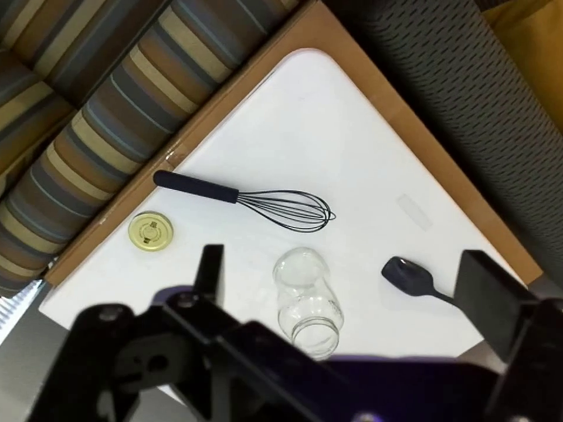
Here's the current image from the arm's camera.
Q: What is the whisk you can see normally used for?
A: Beating or mixing ingredients
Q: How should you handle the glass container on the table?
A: I should grip it gently but securely and set it down softly, because glass can break.
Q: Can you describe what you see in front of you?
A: I'm looking at a white surface with a brown edge, with a few kitchen items spread out on it, including a black utensil with wire loops and some clear glassware. Striped cushions and dark textured fabric surround the surface. Parts of my black gripper show along the bottom of the view.
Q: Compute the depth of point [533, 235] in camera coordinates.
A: Close to 0.779 m.
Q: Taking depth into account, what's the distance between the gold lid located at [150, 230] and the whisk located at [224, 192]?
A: They're about 0.138 m apart.
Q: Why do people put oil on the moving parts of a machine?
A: Oil reduces friction, so the parts move smoothly and wear out more slowly.
